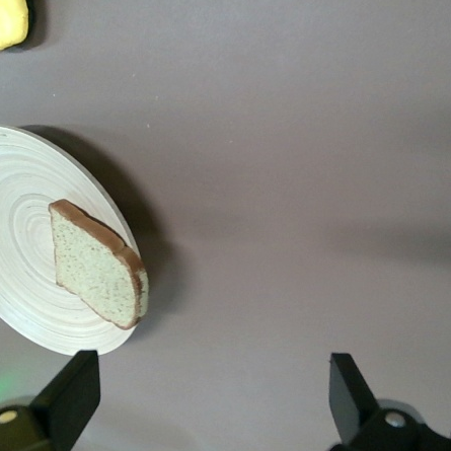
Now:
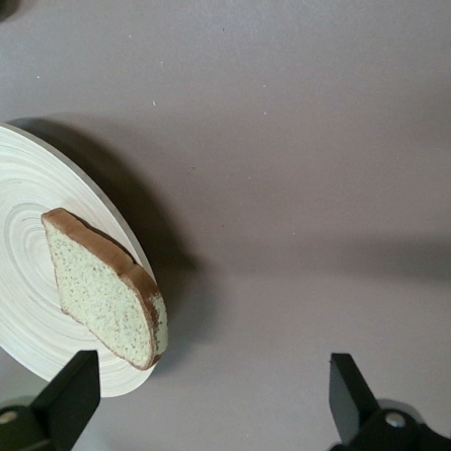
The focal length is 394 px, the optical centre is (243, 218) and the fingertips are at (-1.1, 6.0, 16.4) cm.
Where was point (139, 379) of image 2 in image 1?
[121, 338]
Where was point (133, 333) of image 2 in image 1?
[121, 299]
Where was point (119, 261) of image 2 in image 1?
[114, 244]
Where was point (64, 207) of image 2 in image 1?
[67, 198]
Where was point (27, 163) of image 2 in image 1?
[40, 162]
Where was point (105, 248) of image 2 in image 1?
[103, 233]
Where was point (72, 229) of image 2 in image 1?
[75, 217]
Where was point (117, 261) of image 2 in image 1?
[112, 243]
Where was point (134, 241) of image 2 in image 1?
[126, 228]
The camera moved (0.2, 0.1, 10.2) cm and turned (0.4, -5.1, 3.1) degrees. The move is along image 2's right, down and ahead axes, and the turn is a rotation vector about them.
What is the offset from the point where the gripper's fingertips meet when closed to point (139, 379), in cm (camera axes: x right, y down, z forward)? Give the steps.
In image 1: (121, 338)
Lens distortion: small
Without the rotation = (121, 338) rotated by (-0.4, 5.1, -3.1) degrees = (165, 344)
Shift in y = 344 - 379 = -35 px
Pixels from centre = 344 - 218 = 126 px
Depth = (focal length * move down - pixels from centre * move ahead) / shift = (394 * 0.1 - 126 * 10.2) / (-35) = (39.4 - 1285.2) / (-35) = -1245.8 / (-35) = 35.6 cm
Right of the camera ≈ -9.6 cm
Down from the camera ≈ 14.7 cm
From the fingertips = (right, down, depth) - fingertips = (-9.6, 14.7, 35.6) - (-1.1, 6.0, 16.4) = (-8.5, 8.7, 19.2) cm
Would closing now pinch that exact spot? no
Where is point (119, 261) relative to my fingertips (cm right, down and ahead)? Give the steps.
In image 1: (114, 244)
Lens distortion: small
Without the rotation = (114, 244) rotated by (-0.4, 5.1, -3.1) degrees = (153, 252)
Shift in x = 153 - 119 = 34 px
Pixels from centre = 153 - 243 = -90 px
Depth = (focal length * move right - pixels from centre * move ahead) / shift = (394 * 0.2 - (-90) * 10.2) / 34 = (78.8 - (-918)) / 34 = 996.8 / 34 = 29.3 cm
Right of the camera = (x - centre x) * depth / focal length = (119 - 243) * 29.3 / 394 = -9.2 cm
Down from the camera = (y - centre y) * depth / focal length = (261 - 218) * 29.3 / 394 = 3.2 cm
From the fingertips = (right, down, depth) - fingertips = (-9.2, 3.2, 29.3) - (-1.1, 6.0, 16.4) = (-8.1, -2.8, 12.9) cm
Would closing now pinch that exact spot? no
